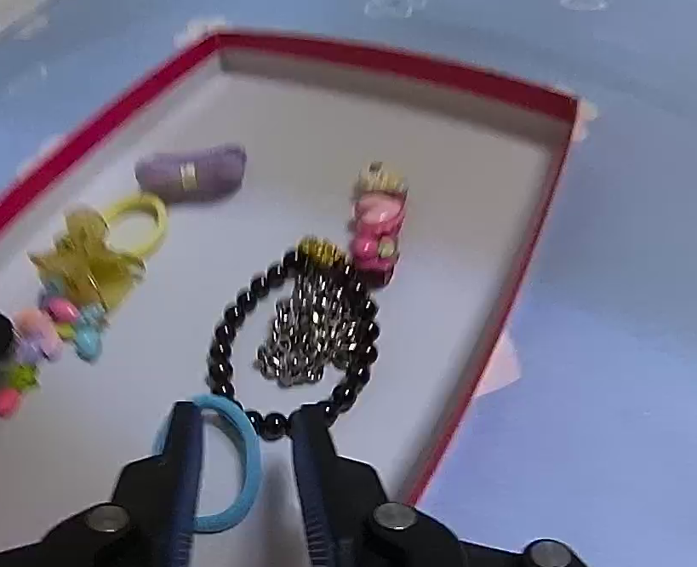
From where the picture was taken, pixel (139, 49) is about 33.3 cm away.
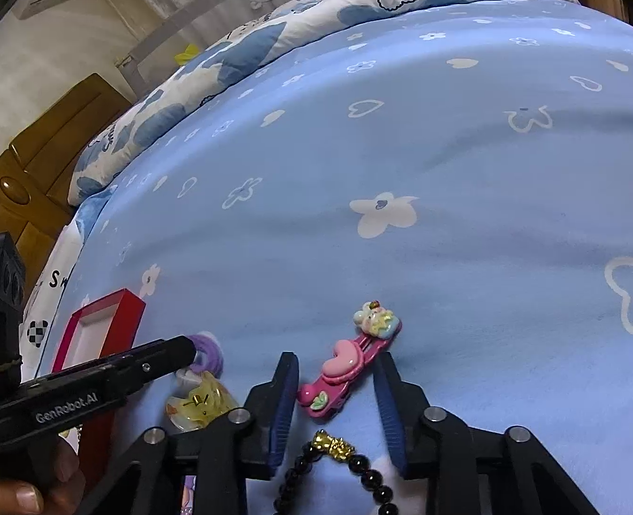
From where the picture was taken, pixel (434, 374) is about 10.0 cm away.
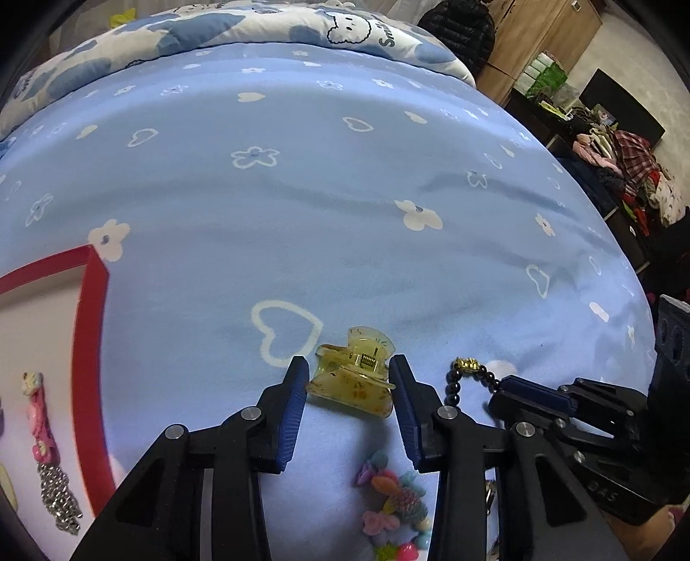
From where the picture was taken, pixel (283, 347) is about 11.9 cm away.
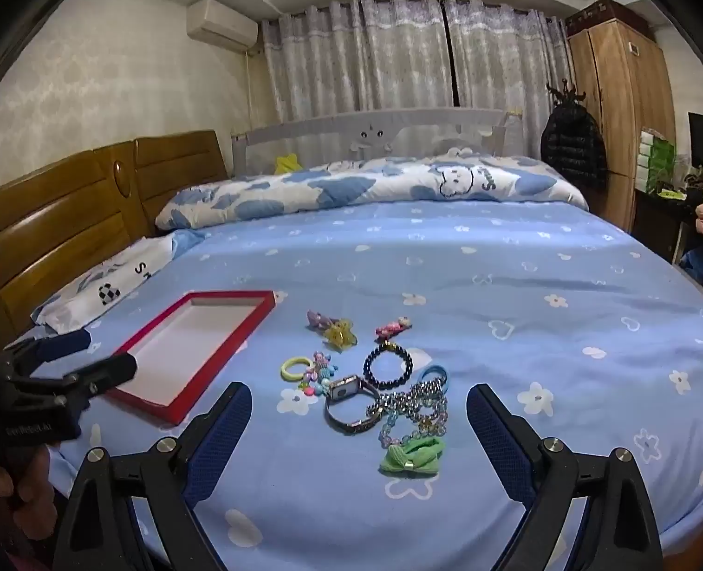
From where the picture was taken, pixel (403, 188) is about 107.0 cm away.
